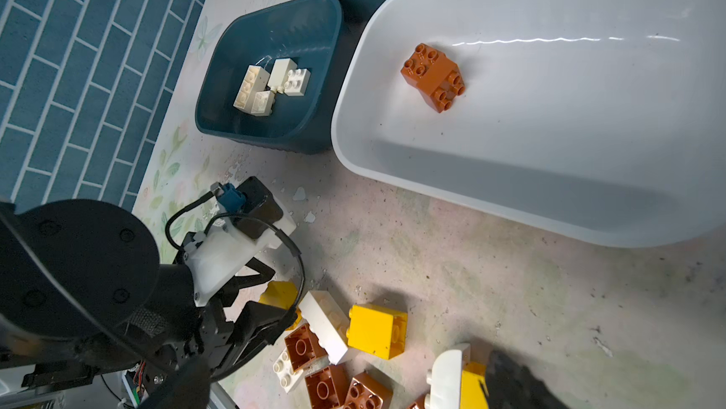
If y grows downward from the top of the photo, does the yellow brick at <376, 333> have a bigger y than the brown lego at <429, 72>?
Yes

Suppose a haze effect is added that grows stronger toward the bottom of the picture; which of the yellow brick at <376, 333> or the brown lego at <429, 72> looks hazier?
The yellow brick

